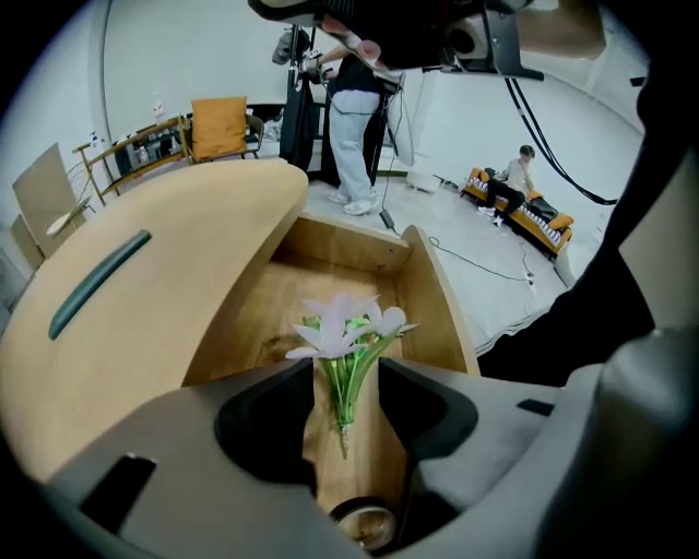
**Question:** Say the depth of the open wooden drawer at x=437, y=296. Use mm. A rough figure will do.
**Answer:** Approximately 149 mm

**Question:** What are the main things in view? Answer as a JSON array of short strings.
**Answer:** ["artificial flowers", "wooden drawer", "rounded wooden top with a dark green handle", "gripper jaws", "orange cushion", "chair", "standing person", "seated person", "bench", "cables"]

**Question:** distance the surface at x=370, y=169 and the open wooden drawer at x=437, y=296
Use mm. A rough figure will do.
**Answer:** Approximately 1676 mm

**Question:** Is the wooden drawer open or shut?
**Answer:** The wooden drawer is open.

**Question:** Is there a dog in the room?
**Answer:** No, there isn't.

